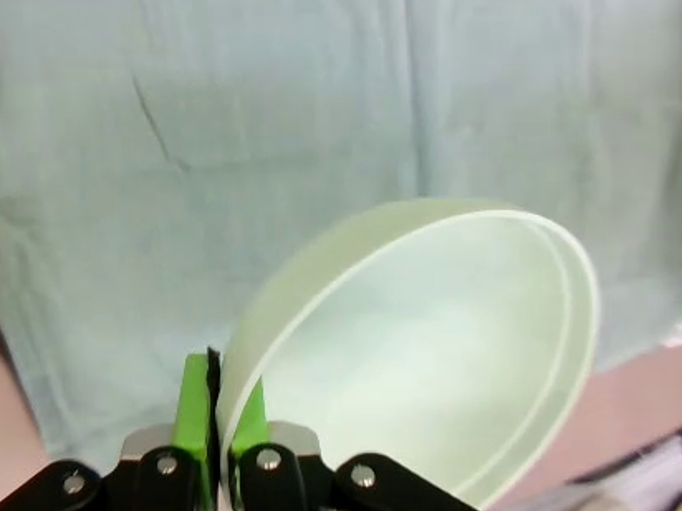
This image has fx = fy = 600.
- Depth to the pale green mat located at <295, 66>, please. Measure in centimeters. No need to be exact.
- Approximately 24 centimeters.
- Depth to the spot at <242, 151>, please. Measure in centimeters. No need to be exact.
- Approximately 25 centimeters.
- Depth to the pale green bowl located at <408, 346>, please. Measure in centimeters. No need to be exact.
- Approximately 18 centimeters.
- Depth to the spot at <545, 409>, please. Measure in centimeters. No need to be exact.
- Approximately 19 centimeters.
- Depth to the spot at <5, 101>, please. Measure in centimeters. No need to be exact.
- Approximately 21 centimeters.
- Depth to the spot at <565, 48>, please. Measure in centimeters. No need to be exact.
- Approximately 27 centimeters.
